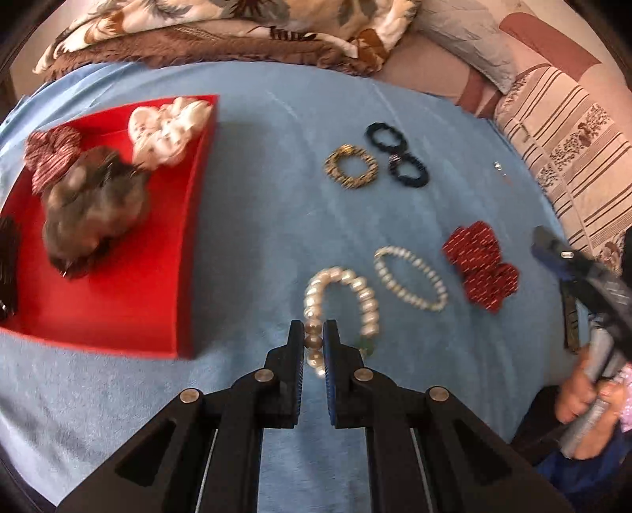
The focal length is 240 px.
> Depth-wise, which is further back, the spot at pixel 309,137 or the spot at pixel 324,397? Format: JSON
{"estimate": "spot at pixel 309,137"}
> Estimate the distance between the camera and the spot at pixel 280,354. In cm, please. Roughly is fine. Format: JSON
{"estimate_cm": 9}
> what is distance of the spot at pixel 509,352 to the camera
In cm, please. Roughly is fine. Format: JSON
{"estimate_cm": 18}
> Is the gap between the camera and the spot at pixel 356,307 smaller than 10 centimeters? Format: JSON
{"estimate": false}
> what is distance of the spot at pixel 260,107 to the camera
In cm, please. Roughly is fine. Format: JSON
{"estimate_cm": 24}
